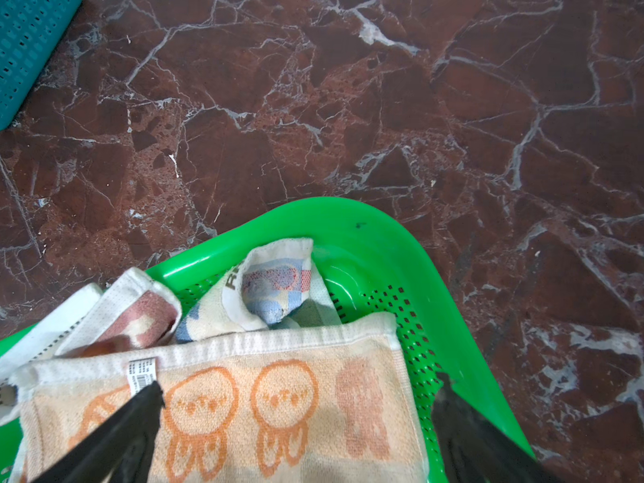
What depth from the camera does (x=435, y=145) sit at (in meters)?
0.275

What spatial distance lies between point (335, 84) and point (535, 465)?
0.299 metres

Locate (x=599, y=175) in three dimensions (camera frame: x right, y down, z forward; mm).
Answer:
(239, -54, 268)

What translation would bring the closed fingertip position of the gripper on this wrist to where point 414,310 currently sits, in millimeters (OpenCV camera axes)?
(65, -13, 73)

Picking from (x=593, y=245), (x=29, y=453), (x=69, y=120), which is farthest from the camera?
(x=69, y=120)

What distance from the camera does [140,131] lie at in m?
0.280

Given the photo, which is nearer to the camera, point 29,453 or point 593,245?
point 29,453

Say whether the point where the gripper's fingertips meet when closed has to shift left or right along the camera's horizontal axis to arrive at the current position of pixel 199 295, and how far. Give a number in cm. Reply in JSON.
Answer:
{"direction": "left", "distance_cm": 6.9}

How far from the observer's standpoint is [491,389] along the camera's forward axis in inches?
5.79

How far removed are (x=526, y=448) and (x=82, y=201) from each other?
40.1cm

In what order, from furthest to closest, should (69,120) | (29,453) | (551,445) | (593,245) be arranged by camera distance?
1. (69,120)
2. (593,245)
3. (551,445)
4. (29,453)

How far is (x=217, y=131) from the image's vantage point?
10.99 inches

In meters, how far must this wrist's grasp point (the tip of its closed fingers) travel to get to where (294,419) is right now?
0.116

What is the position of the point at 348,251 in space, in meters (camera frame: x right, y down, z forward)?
(0.017, 0.007, 0.196)

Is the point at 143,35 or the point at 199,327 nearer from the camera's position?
the point at 199,327

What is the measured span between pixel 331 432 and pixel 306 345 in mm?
53

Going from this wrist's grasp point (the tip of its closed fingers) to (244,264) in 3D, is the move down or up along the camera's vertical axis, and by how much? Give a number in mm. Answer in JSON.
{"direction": "up", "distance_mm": 38}

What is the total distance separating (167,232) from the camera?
0.260 meters

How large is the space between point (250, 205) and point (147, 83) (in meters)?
0.187

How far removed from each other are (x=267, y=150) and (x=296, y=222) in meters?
0.141

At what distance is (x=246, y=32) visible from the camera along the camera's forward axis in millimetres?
299

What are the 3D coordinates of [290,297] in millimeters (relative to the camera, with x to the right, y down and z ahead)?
(-24, 37, 193)

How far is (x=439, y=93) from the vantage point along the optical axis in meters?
0.284

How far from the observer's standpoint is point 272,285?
0.607 feet

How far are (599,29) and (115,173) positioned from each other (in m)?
0.500

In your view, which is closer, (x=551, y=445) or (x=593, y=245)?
(x=551, y=445)

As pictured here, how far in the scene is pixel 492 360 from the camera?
0.241 m
